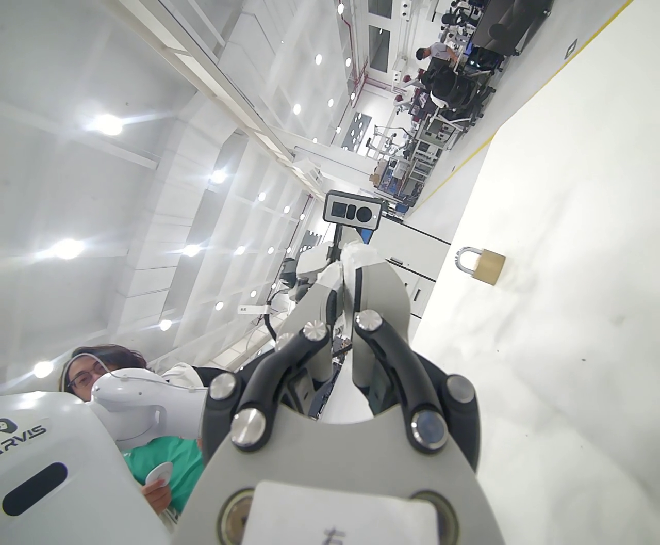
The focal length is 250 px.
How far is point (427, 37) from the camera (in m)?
5.115
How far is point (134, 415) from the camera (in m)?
0.436
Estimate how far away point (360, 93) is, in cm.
608.9
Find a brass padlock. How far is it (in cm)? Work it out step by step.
Location: (489, 261)
Edges: (473, 277), (483, 250)
Apparent span = √((483 − 473)² + (277 − 250)²) = 29 px
Physical span ≈ 4.1 cm
Depth = focal length × physical span ÷ apparent span = 250 × 4.1 ÷ 29 = 35.3 cm
